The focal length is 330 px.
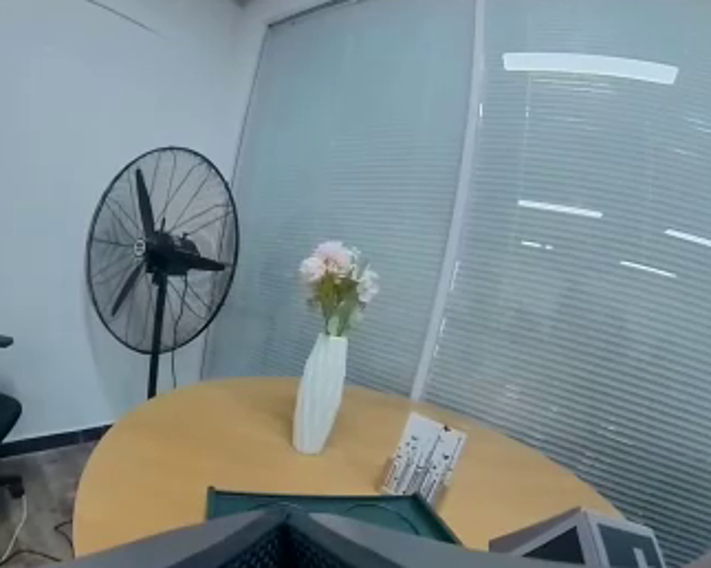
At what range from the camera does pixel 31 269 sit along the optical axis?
102.0 centimetres

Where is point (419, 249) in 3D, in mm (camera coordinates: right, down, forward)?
(212, -115, 1129)

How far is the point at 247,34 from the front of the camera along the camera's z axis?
5.461 ft

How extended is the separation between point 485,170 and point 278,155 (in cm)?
89.0

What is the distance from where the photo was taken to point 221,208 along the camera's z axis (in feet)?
3.750

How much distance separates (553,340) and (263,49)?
1.897 metres

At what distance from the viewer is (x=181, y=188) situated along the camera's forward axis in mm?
1169

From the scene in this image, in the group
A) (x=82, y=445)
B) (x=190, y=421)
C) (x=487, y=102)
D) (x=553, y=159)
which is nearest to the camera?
(x=190, y=421)

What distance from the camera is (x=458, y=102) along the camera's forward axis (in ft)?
3.658

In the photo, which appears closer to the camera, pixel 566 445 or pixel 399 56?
pixel 566 445

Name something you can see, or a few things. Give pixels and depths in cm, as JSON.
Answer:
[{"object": "standing fan", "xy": [159, 252], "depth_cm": 109.5}]

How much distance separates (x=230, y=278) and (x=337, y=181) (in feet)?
1.909

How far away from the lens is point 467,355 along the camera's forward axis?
1.012m

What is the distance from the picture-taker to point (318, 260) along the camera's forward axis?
1.735ft

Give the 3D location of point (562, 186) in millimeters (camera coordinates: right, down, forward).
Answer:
(615, -302, 945)

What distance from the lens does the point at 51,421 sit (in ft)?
3.588

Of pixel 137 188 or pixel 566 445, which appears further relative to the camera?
pixel 137 188

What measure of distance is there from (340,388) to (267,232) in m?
1.064
